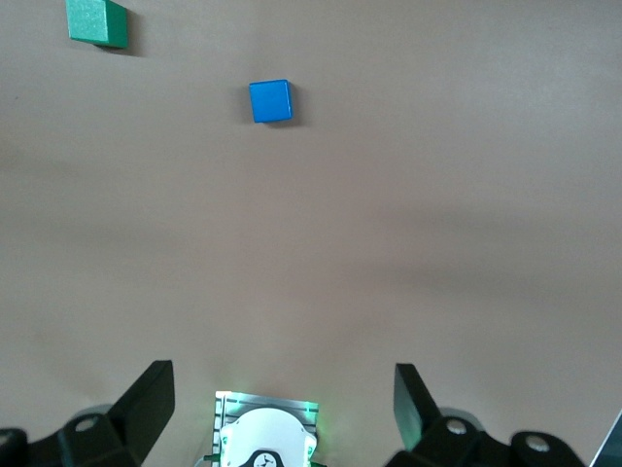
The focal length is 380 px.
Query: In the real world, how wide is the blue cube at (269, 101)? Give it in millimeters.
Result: Roughly 53mm.
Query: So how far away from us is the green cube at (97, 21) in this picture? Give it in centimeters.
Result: Roughly 45.4cm.
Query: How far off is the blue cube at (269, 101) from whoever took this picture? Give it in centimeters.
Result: Roughly 48.6cm.
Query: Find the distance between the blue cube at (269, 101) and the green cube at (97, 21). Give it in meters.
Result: Roughly 0.227m.
